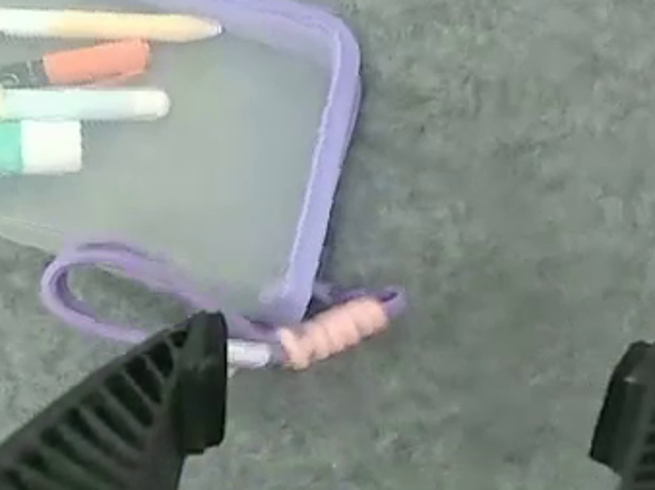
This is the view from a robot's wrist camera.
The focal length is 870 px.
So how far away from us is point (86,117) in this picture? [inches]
about 13.4in
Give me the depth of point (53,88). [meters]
about 0.342m
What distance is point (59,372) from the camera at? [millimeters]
about 313mm
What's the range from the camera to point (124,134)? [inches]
about 13.5in
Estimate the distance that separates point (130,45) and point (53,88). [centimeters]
about 3.6cm
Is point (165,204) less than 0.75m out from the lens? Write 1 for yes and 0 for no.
1
